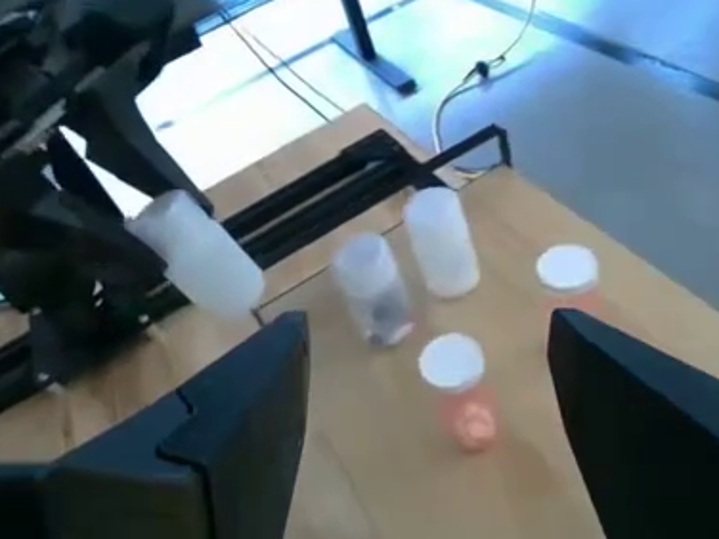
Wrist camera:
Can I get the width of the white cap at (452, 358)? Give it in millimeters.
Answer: 27 millimeters
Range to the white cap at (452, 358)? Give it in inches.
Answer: 10.2 inches
